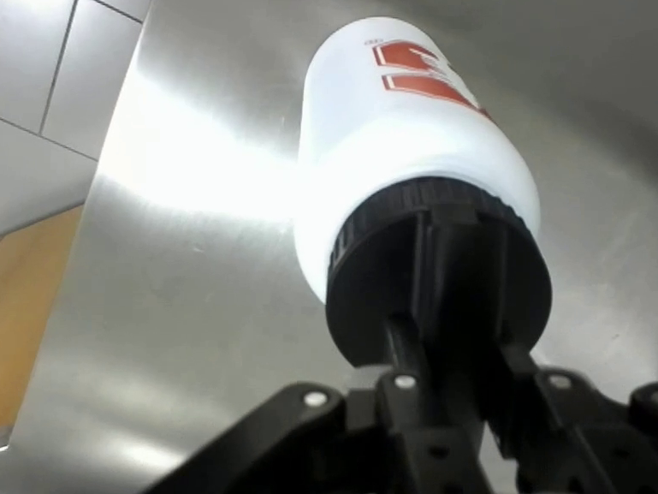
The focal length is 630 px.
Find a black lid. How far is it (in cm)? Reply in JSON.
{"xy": [436, 254], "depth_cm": 14.9}
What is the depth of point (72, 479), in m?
0.582
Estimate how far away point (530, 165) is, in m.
0.431
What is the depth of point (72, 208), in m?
1.374
